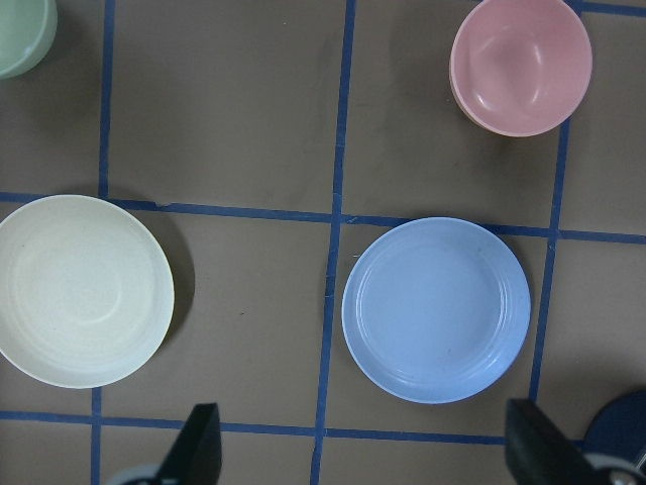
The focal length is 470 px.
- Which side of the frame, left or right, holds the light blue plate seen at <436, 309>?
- right
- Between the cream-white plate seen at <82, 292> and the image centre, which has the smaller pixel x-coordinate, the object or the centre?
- the object
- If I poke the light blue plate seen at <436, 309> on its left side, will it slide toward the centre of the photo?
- no
